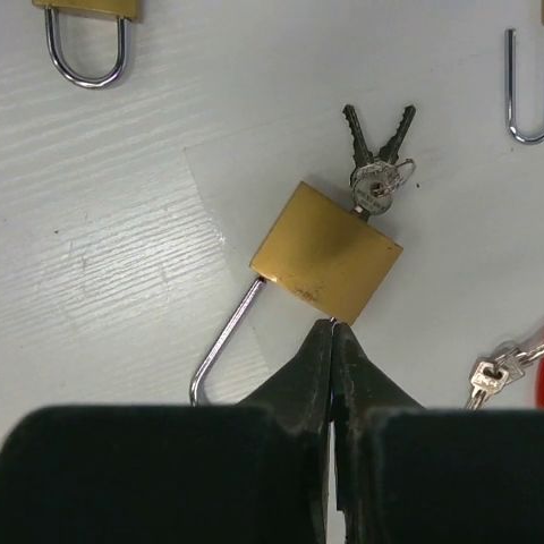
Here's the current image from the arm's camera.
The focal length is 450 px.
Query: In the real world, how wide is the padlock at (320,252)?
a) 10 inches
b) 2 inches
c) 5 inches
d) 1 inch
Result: b
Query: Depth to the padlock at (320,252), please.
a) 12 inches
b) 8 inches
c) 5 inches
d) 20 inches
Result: b
